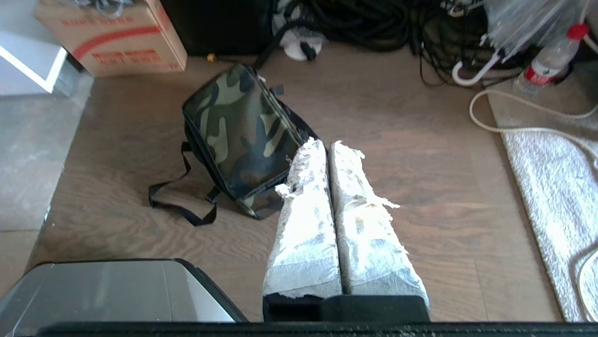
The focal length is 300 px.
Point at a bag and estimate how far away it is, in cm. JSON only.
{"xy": [245, 132], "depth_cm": 64.1}
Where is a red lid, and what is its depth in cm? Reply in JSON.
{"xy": [578, 31], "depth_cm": 65.0}
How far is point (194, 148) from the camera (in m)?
0.670
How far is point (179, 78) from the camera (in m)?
0.946
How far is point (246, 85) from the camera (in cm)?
69.1
